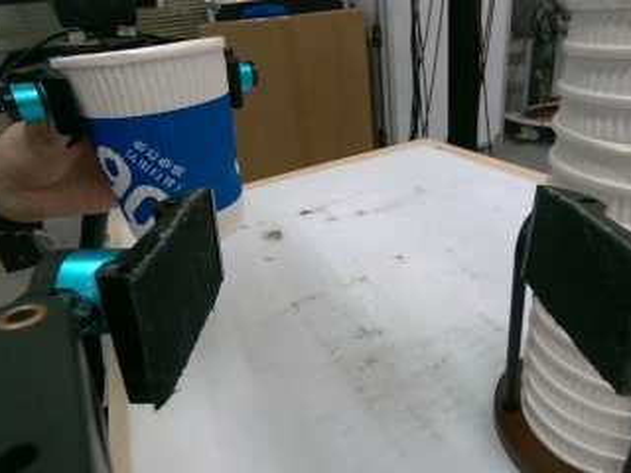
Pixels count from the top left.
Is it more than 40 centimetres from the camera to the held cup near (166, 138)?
Nope.
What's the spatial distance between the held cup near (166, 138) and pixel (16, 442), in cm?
Approximately 14.8 centimetres.
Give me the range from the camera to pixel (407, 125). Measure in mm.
That's 2197 millimetres.
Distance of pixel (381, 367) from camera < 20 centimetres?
Nope.
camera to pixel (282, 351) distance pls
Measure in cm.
I'd estimate 32.6 centimetres.
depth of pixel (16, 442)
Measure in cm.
About 4.9 centimetres.
